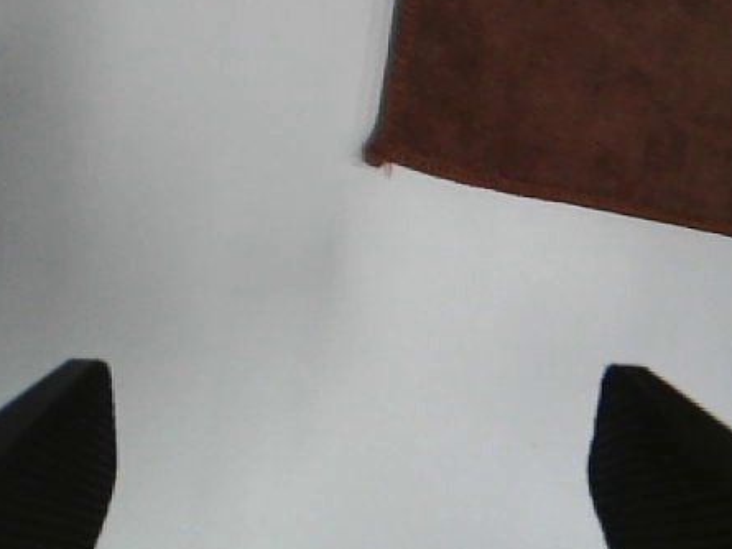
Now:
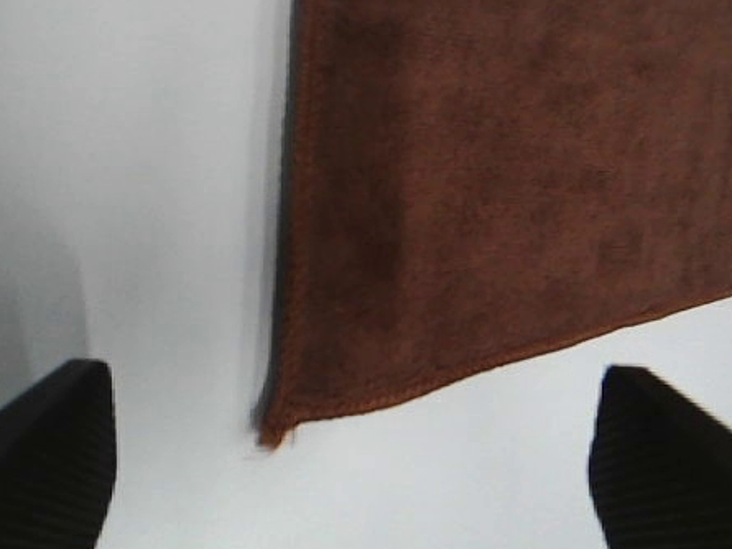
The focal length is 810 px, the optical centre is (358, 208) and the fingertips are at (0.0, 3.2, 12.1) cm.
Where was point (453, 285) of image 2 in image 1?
[518, 113]
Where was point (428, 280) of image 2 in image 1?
[498, 99]
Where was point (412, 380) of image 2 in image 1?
[481, 173]
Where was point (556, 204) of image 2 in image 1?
[608, 85]
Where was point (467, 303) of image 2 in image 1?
[529, 133]
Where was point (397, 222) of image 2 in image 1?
[477, 43]
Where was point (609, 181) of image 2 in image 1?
[655, 85]
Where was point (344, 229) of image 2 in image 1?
[438, 33]
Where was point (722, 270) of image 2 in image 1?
out of view
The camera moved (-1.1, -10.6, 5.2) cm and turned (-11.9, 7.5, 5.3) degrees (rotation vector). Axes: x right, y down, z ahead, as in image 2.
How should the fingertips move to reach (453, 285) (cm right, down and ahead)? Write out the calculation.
Same point in image 1: (518, 113)
Lens distortion: small
Corrected for the turn = (518, 113) rotated by (11.9, -7.5, -5.3) degrees = (397, -71)
Disparity in y = -71 - 285 = -356 px
Pixels from centre = -71 - 208 = -279 px
Depth = (focal length · move down - pixels from centre · move ahead) / disparity = (810 · (-10.6) - (-279) · 5.2) / (-356) = (-8586 - (-1450.8)) / (-356) = -7135.2 / (-356) = 20.0 cm
Right of the camera = (x - centre x) · depth / focal length = (453 - 358) · 20.0 / 810 = 2.3 cm
Down from the camera = (y - centre y) · depth / focal length = (285 - 208) · 20.0 / 810 = 1.9 cm
Offset = (right, down, depth) - fingertips = (2.3, 1.9, 20.0) - (0.0, 3.2, 12.1) = (2.3, -1.3, 7.9) cm
Between the fingers? no
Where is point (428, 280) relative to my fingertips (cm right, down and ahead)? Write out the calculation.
Same point in image 1: (498, 99)
Lens distortion: small
Corrected for the turn = (498, 99) rotated by (11.9, -7.5, -5.3) degrees = (376, -85)
Disparity in y = -85 - 280 = -365 px
Pixels from centre = -85 - 208 = -293 px
Depth = (focal length · move down - pixels from centre · move ahead) / disparity = (810 · (-10.6) - (-293) · 5.2) / (-365) = (-8586 - (-1523.6)) / (-365) = -7062.4 / (-365) = 19.3 cm
Right of the camera = (x - centre x) · depth / focal length = (428 - 358) · 19.3 / 810 = 1.7 cm
Down from the camera = (y - centre y) · depth / focal length = (280 - 208) · 19.3 / 810 = 1.7 cm
Offset = (right, down, depth) - fingertips = (1.7, 1.7, 19.3) - (0.0, 3.2, 12.1) = (1.7, -1.5, 7.2) cm
Between the fingers? no
